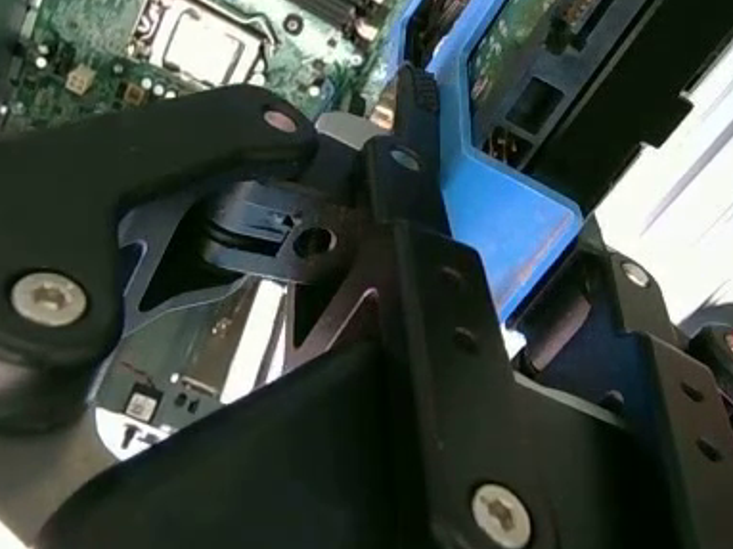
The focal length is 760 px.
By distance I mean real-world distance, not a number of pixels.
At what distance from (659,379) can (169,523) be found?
6.2 cm

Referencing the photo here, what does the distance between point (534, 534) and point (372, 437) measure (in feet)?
0.06

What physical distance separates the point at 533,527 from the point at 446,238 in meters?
0.04

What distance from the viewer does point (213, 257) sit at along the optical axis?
11.0cm

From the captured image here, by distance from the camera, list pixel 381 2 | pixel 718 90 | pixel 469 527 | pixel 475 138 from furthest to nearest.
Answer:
pixel 718 90, pixel 381 2, pixel 475 138, pixel 469 527

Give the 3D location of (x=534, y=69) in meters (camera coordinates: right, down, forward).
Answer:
(0.029, -0.035, 0.127)

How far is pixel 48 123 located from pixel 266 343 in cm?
18.5

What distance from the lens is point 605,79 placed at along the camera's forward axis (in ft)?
0.41

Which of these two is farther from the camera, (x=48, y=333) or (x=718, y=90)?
(x=718, y=90)

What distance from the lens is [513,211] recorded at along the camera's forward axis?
127 millimetres

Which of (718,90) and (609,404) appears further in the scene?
(718,90)

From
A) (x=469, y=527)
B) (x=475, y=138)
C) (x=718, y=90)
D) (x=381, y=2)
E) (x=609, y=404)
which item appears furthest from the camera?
(x=718, y=90)

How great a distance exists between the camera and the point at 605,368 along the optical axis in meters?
0.11

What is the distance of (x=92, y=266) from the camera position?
7.6 centimetres

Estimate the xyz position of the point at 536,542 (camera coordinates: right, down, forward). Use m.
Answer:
(0.015, 0.023, 0.067)

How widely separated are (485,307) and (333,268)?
1.23 inches

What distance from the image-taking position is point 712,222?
0.48 metres

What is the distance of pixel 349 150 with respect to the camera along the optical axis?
0.12 metres

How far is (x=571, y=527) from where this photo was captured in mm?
78

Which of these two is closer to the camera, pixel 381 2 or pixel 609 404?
pixel 609 404

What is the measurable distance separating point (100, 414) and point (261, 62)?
19.9 cm

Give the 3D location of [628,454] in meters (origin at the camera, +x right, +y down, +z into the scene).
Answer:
(0.031, 0.021, 0.091)

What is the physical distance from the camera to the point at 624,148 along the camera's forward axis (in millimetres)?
128
